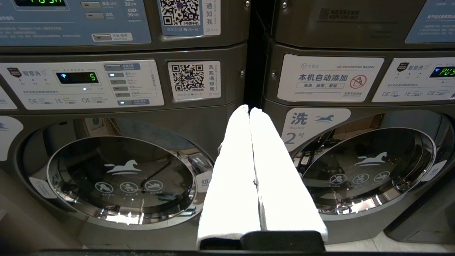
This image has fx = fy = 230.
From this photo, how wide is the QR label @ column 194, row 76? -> about 4.0 inches
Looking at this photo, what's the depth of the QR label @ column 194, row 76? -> about 18.6 inches
